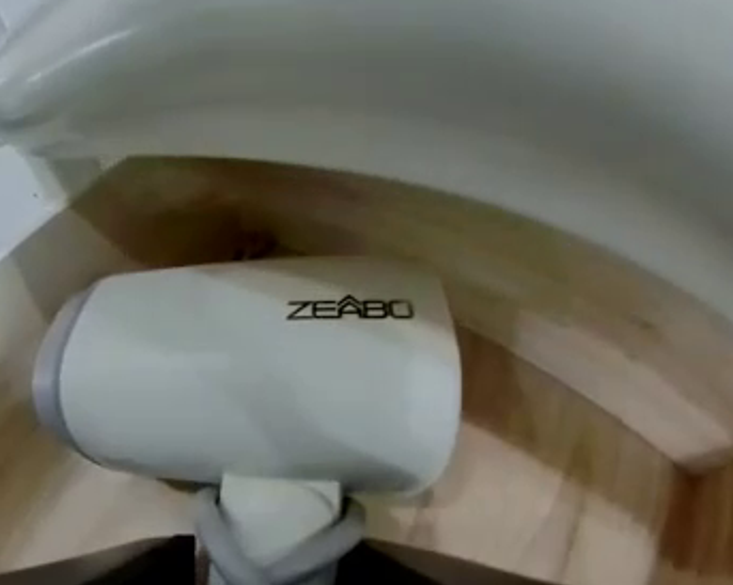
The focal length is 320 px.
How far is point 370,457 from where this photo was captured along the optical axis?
0.072m

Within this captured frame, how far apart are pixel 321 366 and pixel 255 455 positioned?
1.11 inches

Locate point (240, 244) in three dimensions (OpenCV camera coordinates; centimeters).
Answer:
(-7.2, -3.1, 18.3)

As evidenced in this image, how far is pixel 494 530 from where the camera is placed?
103 mm

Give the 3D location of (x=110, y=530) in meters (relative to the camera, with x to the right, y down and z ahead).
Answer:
(-0.093, 0.088, 0.073)

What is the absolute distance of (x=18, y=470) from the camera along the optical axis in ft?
0.245

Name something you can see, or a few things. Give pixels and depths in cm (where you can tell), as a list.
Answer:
- hair dryer (253, 381): 7.0 cm
- open drawer (584, 453)

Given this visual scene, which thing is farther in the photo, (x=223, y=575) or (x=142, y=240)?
(x=142, y=240)

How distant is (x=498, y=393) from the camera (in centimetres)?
13.9

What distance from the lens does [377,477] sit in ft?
0.243

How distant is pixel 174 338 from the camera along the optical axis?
0.071m

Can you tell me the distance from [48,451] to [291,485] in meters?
0.125

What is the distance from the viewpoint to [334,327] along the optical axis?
0.256ft

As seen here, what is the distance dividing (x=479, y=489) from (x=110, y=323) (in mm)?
142

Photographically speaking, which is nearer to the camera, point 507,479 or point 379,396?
point 379,396

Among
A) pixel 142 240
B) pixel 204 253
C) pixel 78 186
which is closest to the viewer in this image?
pixel 78 186

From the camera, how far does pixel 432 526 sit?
0.101m
